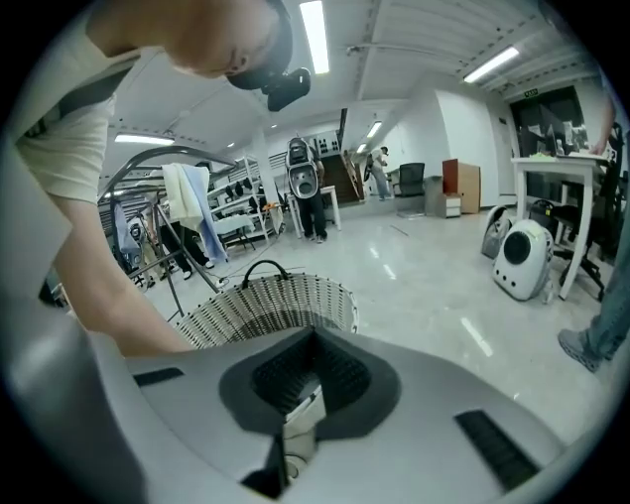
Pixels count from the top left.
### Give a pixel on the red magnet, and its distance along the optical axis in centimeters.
I can't spot any red magnet.

### In this picture, how far from the camera is the point at (343, 318)? Reply in plain English.
35.2 centimetres.

### Locate the basket and estimate the distance from the camera (centimeters).
(281, 307), 46.0 centimetres

### Distance from camera: which is greater, the point at (253, 303) or the point at (391, 220)? Reply in plain English.
Looks like the point at (391, 220).

